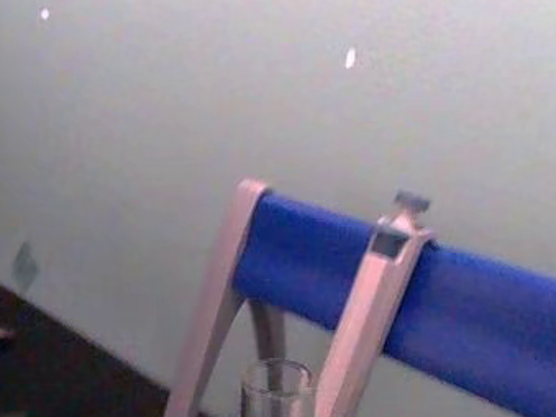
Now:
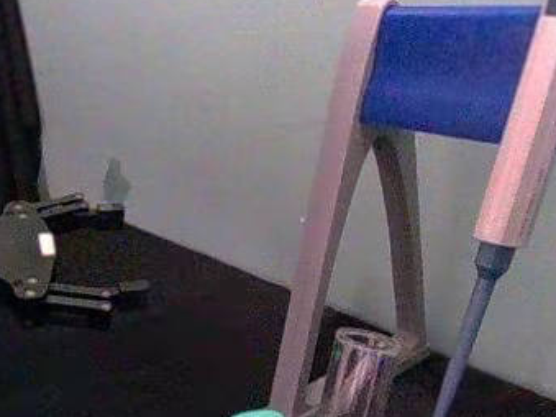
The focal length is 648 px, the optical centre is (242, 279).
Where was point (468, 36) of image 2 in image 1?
[322, 237]
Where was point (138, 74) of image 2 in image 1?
[56, 170]
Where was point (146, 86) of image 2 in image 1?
[63, 182]
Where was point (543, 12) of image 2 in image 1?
[370, 247]
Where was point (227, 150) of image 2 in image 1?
[131, 257]
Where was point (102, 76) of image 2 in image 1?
[23, 164]
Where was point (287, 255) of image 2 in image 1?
[177, 362]
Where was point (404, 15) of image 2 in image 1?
[274, 204]
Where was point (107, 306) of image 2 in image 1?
out of view
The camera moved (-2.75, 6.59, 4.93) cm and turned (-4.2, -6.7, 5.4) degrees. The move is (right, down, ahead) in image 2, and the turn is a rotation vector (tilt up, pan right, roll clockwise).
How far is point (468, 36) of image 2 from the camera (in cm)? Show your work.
In image 1: (322, 237)
Lens distortion: small
Without the rotation = (322, 237) rotated by (4.2, 6.7, -5.4) degrees = (395, 176)
Disparity in y = 176 − 36 = 140 px
Pixels from centre = 176 − 279 = -103 px
Depth = (focal length × move down − pixels from centre × move ahead) ÷ disparity = (648 × 6.59 − (-103) × 4.93) ÷ 140 = (4270.32 − (-507.79)) ÷ 140 = 4778.11 ÷ 140 = 34.1 cm
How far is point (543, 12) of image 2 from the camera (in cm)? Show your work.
In image 1: (370, 247)
Lens distortion: small
Without the rotation = (370, 247) rotated by (4.2, 6.7, -5.4) degrees = (446, 181)
Disparity in y = 181 − 12 = 169 px
Pixels from centre = 181 − 279 = -98 px
Depth = (focal length × move down − pixels from centre × move ahead) ÷ disparity = (648 × 6.59 − (-98) × 4.93) ÷ 169 = (4270.32 − (-483.14)) ÷ 169 = 4753.46 ÷ 169 = 28.1 cm
